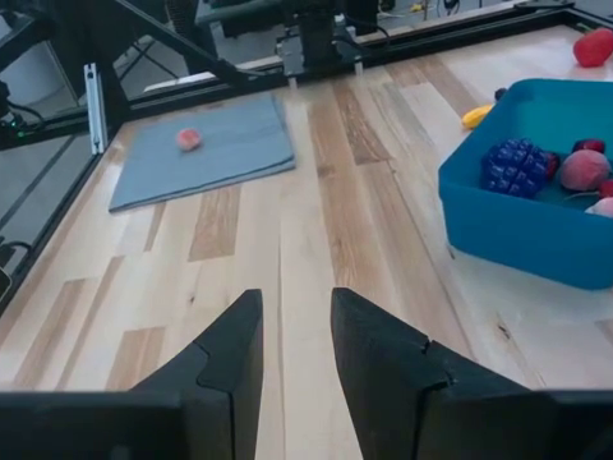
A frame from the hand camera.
gripper lateral delta to the grey sheet at (247, 151)	2.5 centimetres left.
the teal-blue rounded plastic container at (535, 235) lateral offset relative to the gripper	17.2 centimetres right.
fingertip approach distance the grey sheet at (247, 151)	43.9 centimetres.
the teal-blue rounded plastic container camera range	27.0 centimetres.
